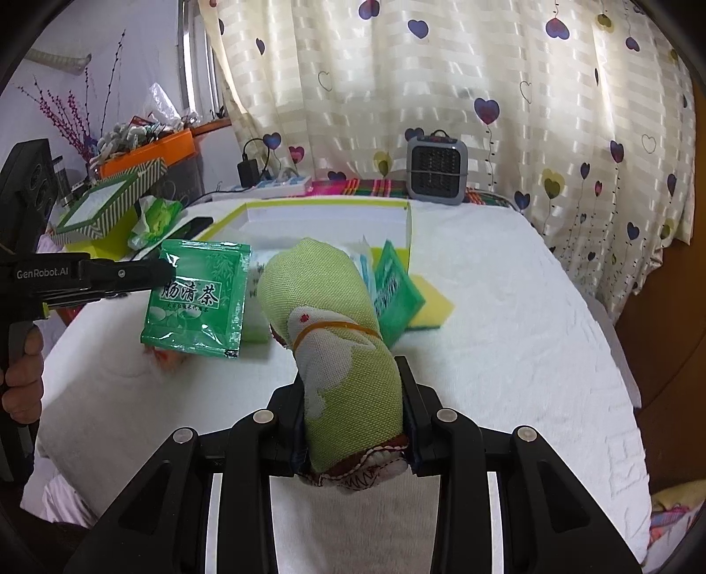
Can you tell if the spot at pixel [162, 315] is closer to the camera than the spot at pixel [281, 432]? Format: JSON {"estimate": false}
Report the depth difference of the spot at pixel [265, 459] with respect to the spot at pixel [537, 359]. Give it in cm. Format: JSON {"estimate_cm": -13.4}
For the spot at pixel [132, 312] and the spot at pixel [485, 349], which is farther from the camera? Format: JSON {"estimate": "spot at pixel [132, 312]"}
